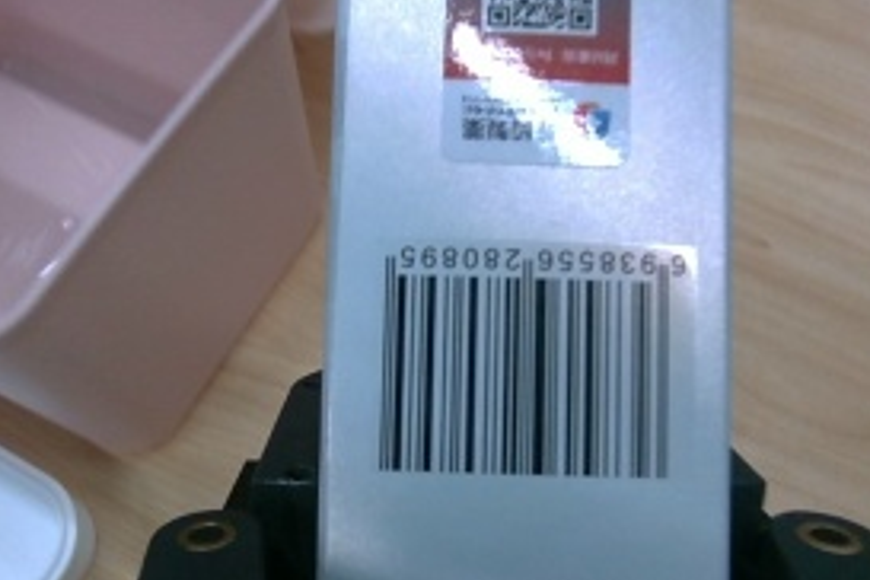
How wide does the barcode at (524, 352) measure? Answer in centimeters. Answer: Around 3 centimeters across.
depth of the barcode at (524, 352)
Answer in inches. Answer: 3 inches, roughly.
